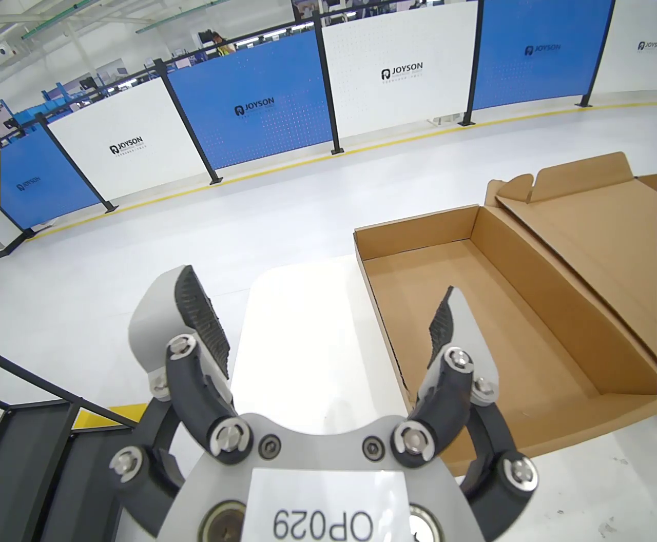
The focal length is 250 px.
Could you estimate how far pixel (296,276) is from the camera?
Around 0.45 m

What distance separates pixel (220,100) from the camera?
Around 2.17 m

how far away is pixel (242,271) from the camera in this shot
Around 1.58 m

